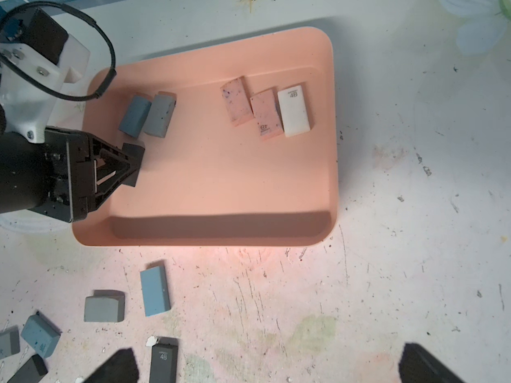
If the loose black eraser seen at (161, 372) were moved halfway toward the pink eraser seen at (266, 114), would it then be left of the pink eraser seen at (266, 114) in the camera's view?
Yes.
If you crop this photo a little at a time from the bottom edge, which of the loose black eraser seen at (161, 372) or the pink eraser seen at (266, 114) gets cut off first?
The loose black eraser.
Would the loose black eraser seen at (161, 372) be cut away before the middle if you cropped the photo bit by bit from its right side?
No.
